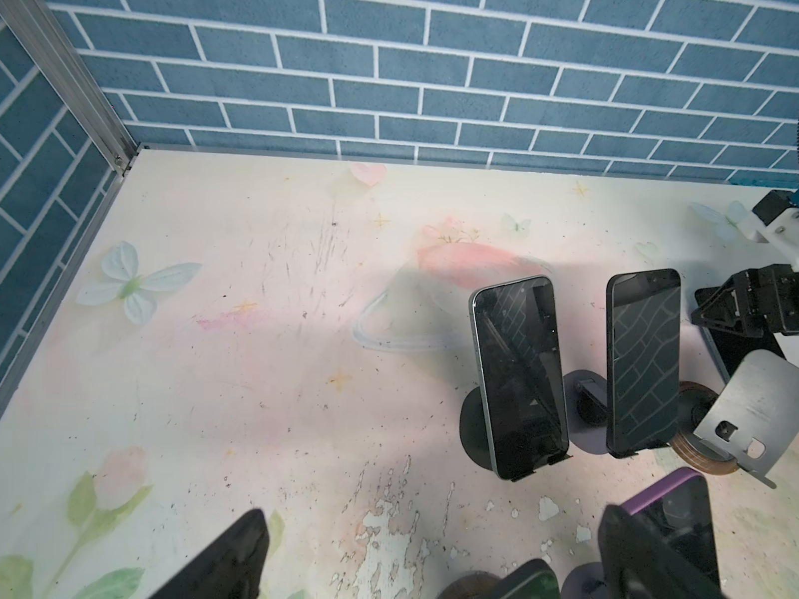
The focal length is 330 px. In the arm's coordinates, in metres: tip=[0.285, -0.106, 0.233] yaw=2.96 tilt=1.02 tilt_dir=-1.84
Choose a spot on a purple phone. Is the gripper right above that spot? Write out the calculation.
Purple phone: at (671, 506)
Where the gripper would land: (389, 540)
Error right in the picture ≈ 0.144 m
Error up in the picture ≈ 0.011 m
Picture right, in the arm's axes = (cos(yaw), sin(yaw)) = (cos(2.96), sin(2.96)) = (-0.984, 0.181)
Picture up, in the arm's axes = (-sin(yaw), cos(yaw)) = (-0.181, -0.984)
Move = error right × picture right + error up × picture up = 0.144 × (-0.984, 0.181) + 0.011 × (-0.181, -0.984) = (-0.144, 0.015) m
New position = tip + move = (0.285, -0.106) + (-0.144, 0.015) = (0.141, -0.091) m
Length of the move = √((-0.144)² + 0.015²) = 0.145 m
Lined up (within 0.02 m)? 0.145 ≥ 0.02, so no
